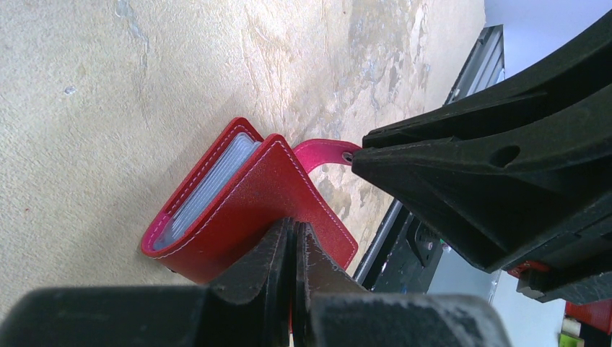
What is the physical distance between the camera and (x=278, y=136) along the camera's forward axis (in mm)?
138

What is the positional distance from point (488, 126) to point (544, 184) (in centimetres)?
3.2

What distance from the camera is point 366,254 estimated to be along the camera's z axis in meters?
0.290

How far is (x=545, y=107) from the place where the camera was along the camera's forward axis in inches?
4.09

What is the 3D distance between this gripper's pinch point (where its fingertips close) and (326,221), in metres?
0.030

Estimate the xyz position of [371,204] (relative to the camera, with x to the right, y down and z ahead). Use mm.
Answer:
(53, 26, 272)

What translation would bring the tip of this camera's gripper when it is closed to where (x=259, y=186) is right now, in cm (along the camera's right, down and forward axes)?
(-1.5, -1.9, -1.2)

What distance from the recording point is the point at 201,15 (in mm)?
138

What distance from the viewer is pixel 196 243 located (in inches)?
4.78

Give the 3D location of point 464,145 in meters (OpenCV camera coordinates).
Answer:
(0.057, -0.011, 0.114)

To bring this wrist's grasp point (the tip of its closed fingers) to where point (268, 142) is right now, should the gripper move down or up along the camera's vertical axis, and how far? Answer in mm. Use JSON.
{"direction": "up", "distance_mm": 38}

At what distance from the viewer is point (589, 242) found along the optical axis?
0.317ft

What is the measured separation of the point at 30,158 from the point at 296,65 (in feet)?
0.435

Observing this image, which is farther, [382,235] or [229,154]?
[382,235]

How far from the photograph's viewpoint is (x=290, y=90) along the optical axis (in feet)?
0.601

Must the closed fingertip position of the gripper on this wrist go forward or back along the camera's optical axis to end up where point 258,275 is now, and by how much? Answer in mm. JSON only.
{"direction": "back", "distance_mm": 66}

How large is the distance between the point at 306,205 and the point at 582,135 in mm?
111

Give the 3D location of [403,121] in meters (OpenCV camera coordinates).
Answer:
(0.046, -0.026, 0.152)

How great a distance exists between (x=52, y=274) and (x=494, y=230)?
16.6 centimetres

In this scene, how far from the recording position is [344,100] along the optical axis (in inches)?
8.79

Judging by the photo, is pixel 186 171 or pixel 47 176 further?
pixel 186 171

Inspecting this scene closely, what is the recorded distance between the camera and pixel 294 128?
189mm

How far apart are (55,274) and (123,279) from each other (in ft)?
0.077

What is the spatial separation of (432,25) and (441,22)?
2.4 cm

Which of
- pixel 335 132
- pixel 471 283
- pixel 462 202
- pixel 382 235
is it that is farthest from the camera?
pixel 471 283

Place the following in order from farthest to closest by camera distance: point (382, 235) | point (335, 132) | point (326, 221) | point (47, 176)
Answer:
point (382, 235) → point (335, 132) → point (326, 221) → point (47, 176)

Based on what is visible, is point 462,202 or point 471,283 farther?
point 471,283
